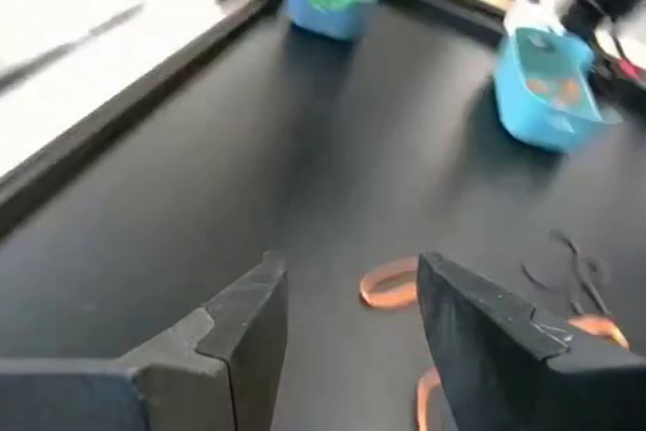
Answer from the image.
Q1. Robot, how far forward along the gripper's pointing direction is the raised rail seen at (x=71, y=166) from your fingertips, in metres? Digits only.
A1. 0.227

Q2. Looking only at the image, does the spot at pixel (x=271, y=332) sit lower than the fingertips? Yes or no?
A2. Yes

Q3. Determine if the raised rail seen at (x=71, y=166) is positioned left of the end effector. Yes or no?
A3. Yes

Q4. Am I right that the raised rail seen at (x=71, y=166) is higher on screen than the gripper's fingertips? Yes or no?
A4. Yes

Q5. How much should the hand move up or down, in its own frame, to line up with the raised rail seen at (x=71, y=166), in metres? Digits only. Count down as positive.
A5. 0.038

